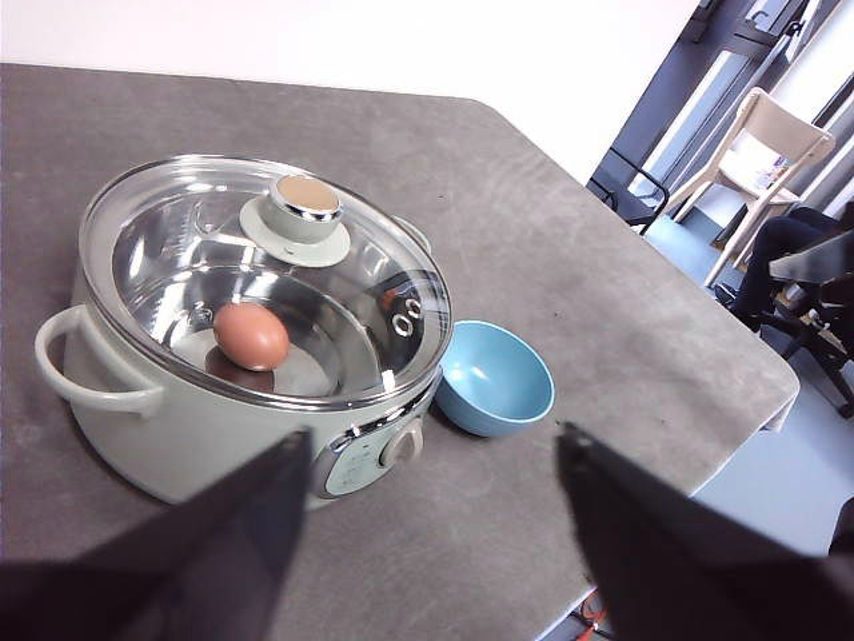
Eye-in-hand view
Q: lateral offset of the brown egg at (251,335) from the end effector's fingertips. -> Left by 126 millimetres
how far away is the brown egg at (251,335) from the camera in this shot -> Around 415 millimetres
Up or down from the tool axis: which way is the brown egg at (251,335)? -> Down
